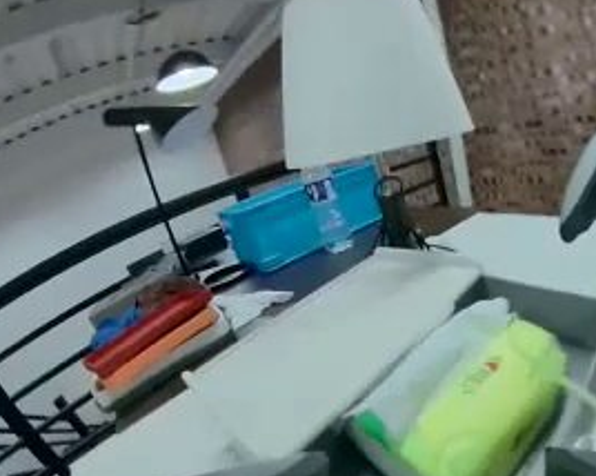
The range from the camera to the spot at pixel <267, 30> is 378.6 cm.
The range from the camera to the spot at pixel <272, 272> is 77.7 cm.
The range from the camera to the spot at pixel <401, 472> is 15.3 cm.
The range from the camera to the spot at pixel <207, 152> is 513.1 cm.
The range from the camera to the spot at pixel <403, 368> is 18.2 cm.
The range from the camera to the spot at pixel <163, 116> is 74.7 cm.
